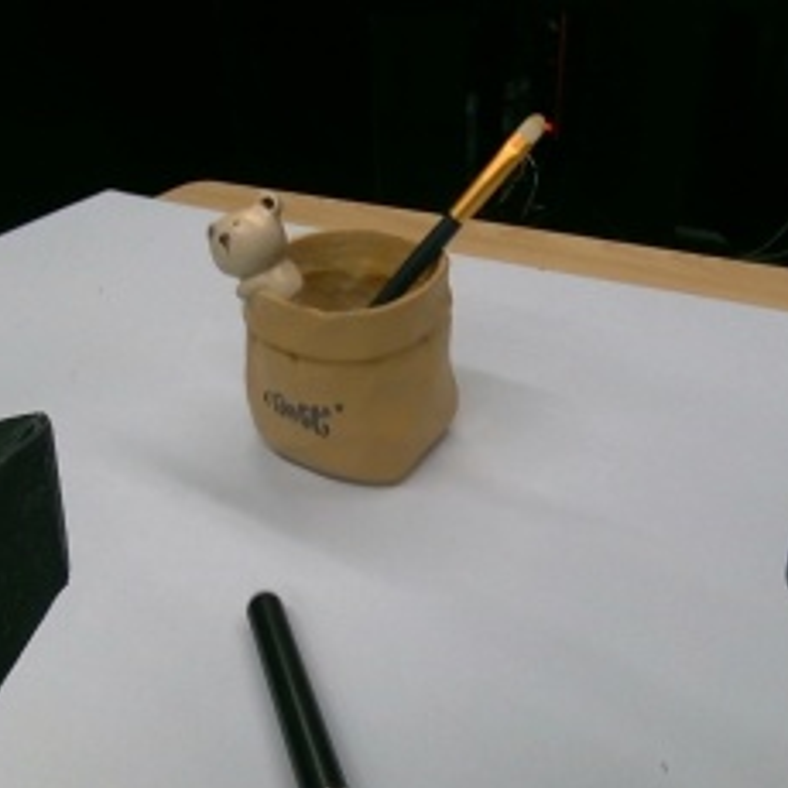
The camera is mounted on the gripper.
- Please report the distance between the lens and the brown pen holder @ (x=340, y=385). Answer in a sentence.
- The brown pen holder @ (x=340, y=385) is at a depth of 261 millimeters.
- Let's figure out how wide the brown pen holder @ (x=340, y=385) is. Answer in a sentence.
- A gripper closing on the brown pen holder @ (x=340, y=385) needs an opening of about 74 millimeters.
